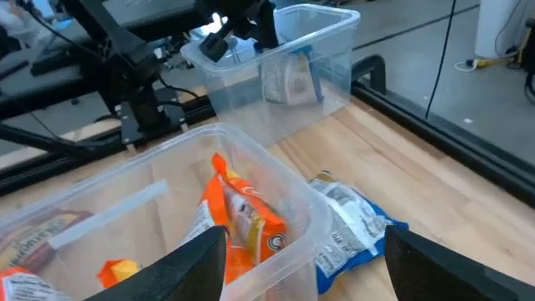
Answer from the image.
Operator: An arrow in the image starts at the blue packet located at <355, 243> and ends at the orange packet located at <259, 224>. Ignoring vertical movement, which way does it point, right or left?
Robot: left
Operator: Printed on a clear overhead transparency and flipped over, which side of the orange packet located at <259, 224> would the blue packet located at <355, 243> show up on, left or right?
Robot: left
